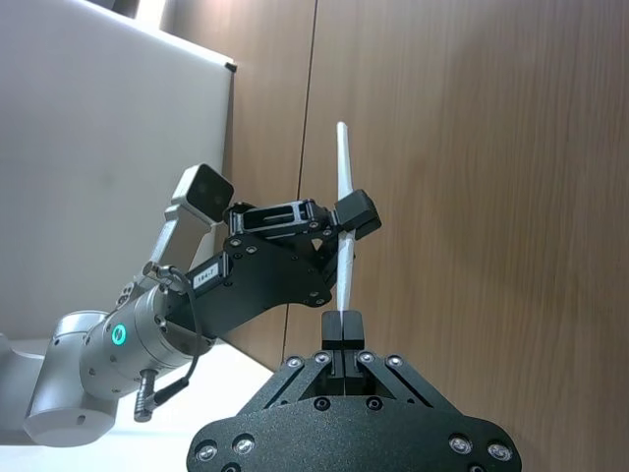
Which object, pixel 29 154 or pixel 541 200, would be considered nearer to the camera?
pixel 541 200

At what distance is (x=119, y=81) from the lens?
75.4 centimetres

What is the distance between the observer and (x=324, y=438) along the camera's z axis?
0.348ft

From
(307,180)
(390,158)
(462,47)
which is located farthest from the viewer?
(307,180)

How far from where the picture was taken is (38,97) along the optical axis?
0.679m

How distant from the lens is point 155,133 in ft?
2.646

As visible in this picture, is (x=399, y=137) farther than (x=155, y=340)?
Yes

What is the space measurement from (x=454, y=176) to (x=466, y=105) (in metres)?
0.079

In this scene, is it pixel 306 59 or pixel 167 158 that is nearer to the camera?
pixel 306 59

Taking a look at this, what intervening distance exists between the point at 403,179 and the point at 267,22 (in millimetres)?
519

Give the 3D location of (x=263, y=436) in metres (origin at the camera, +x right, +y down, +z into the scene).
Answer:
(-0.014, 0.056, 0.107)

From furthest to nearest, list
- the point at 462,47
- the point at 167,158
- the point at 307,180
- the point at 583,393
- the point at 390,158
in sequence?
the point at 167,158 > the point at 307,180 > the point at 390,158 > the point at 462,47 > the point at 583,393

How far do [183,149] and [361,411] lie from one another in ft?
2.707

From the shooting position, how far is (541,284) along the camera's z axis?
352 millimetres

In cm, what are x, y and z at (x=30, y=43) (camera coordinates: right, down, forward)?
(-49.1, -33.1, 66.4)

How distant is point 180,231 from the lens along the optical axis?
276 mm

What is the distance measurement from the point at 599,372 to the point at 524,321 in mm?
68

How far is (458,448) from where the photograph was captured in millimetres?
103

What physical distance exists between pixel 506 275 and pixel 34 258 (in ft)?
2.520

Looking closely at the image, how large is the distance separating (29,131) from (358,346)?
0.768 meters

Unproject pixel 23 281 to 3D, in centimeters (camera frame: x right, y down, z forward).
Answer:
(-52.6, 8.4, 69.2)

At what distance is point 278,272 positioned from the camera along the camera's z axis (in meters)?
0.215

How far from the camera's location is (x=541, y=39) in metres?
0.367
